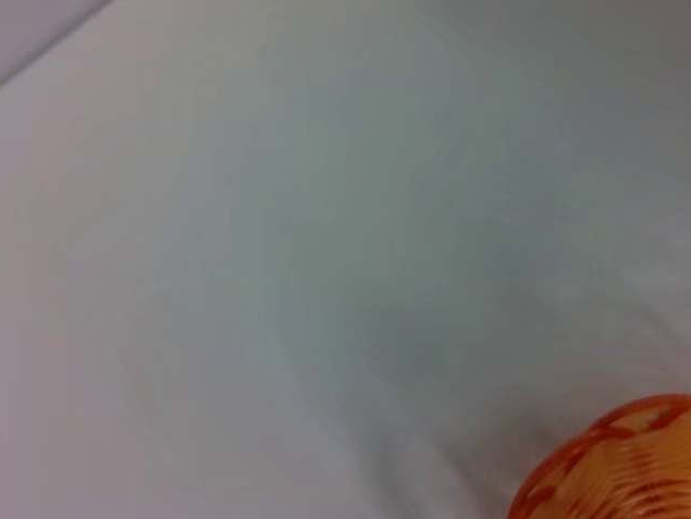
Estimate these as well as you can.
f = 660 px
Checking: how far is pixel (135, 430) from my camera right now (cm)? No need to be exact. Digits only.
24
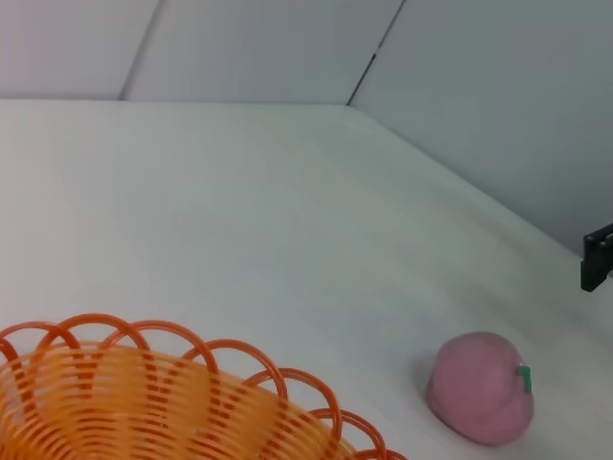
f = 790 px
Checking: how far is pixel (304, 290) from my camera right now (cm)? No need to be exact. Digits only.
53
